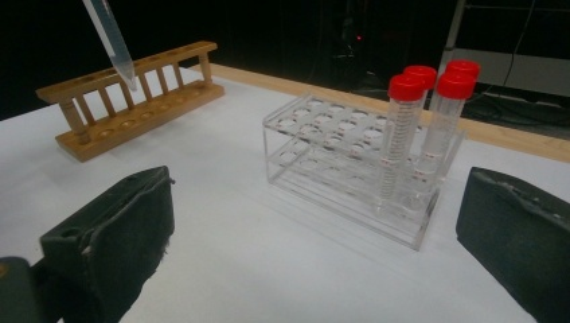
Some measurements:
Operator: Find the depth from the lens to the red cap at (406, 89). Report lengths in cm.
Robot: Looks like 17.9 centimetres.
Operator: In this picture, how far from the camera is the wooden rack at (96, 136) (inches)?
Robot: It's roughly 14.7 inches from the lens.
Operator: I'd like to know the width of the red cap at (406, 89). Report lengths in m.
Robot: Just about 0.021 metres.
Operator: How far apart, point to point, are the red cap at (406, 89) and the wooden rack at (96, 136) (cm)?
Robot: They're about 37.3 centimetres apart.
